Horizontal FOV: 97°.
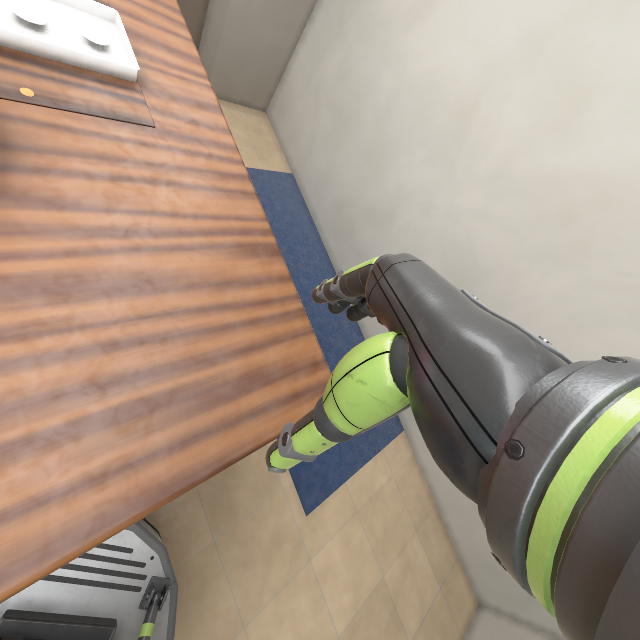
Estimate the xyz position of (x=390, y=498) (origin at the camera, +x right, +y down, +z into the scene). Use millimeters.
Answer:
(370, 938, 1484)

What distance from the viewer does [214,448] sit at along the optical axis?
436 mm

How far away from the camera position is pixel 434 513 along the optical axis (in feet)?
5.32

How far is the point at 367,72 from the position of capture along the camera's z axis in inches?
53.49

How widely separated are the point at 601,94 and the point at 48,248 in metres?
1.42

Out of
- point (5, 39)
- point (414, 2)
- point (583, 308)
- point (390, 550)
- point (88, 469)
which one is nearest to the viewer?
point (88, 469)

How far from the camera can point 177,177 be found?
0.56 metres

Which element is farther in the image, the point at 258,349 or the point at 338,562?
the point at 338,562

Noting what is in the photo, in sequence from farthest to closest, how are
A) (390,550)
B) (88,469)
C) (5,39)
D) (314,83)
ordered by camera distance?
(314,83) → (390,550) → (5,39) → (88,469)

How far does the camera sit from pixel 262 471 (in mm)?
1169

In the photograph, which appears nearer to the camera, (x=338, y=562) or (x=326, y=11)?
(x=338, y=562)

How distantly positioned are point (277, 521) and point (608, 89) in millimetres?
1831

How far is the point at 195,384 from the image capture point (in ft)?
1.48

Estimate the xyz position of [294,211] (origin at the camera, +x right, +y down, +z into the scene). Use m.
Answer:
(-0.161, -0.686, 1.786)

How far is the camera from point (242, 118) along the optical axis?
1.81 meters

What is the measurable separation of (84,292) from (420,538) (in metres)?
1.85

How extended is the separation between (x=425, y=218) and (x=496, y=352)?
1.40 metres

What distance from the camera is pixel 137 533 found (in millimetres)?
715

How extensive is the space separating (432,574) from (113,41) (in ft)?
7.63

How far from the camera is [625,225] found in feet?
2.84

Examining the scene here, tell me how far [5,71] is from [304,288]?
1.26 m

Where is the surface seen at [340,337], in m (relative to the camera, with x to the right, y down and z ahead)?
(0.120, 0.102, 1.651)
